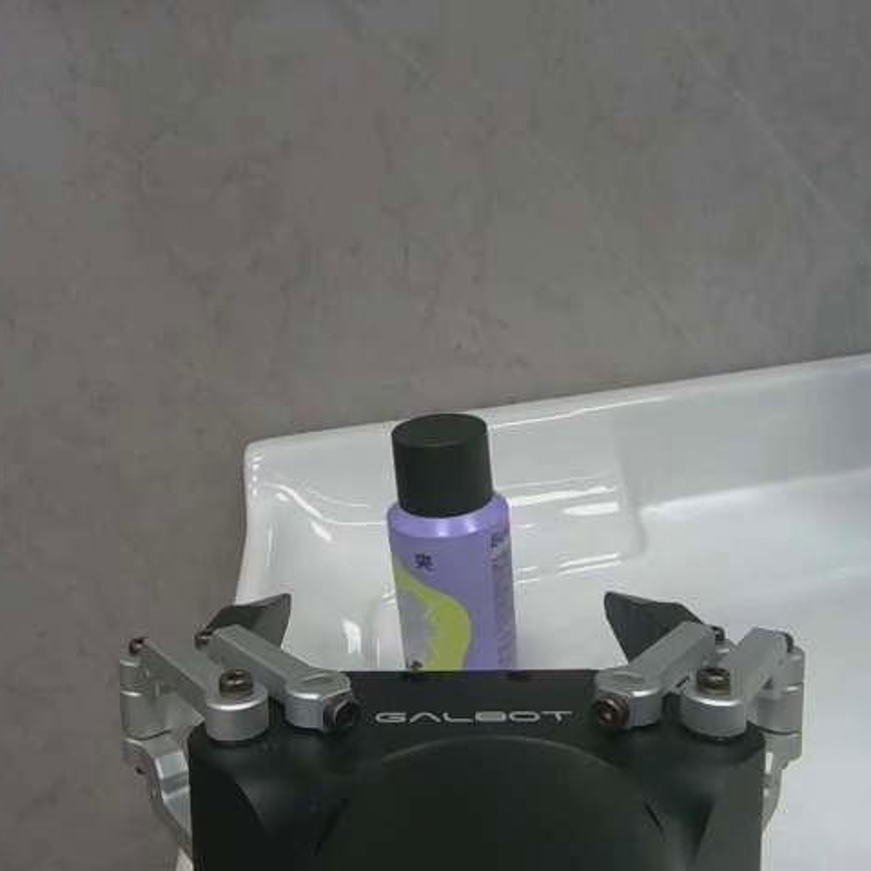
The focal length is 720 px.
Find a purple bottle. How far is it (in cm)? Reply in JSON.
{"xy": [449, 521], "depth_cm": 23.9}
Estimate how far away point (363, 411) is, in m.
0.418
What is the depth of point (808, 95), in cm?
39.0
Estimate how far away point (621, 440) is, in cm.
41.2
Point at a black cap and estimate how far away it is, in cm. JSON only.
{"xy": [440, 449], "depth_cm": 23.3}
